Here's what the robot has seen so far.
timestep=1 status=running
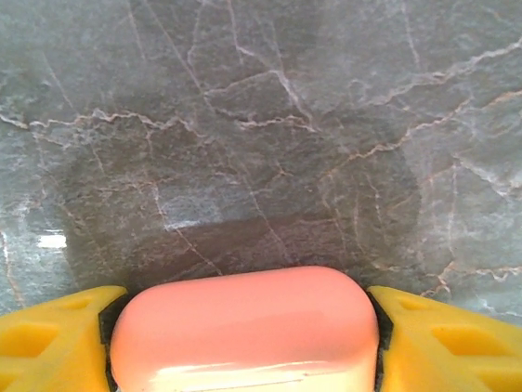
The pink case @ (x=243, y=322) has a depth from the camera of 2.9 in.
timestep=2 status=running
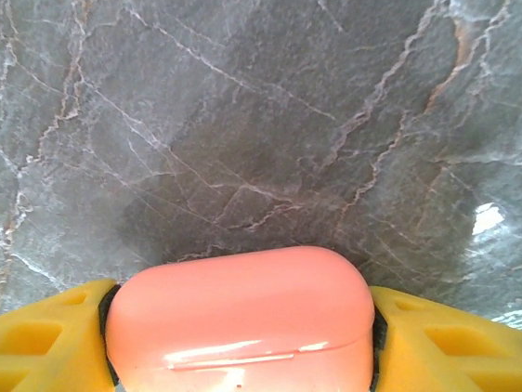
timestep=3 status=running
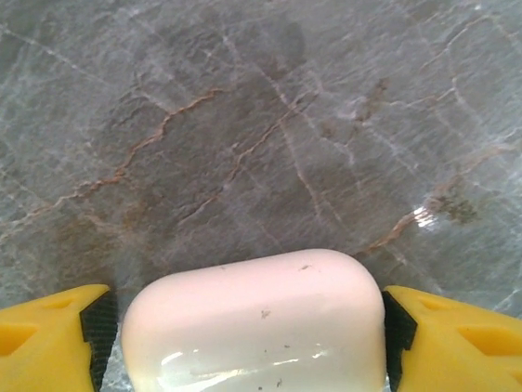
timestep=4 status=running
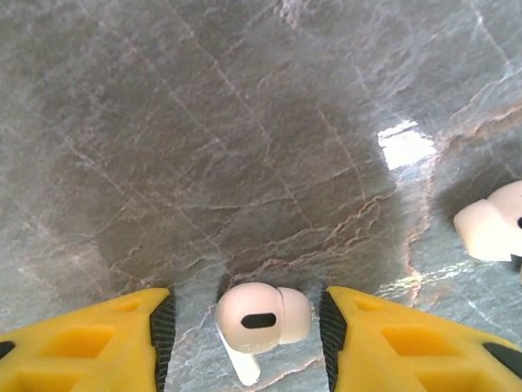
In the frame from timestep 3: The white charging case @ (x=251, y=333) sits 3.1 in from the camera.
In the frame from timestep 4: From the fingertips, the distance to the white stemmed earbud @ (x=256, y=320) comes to 0.6 in.
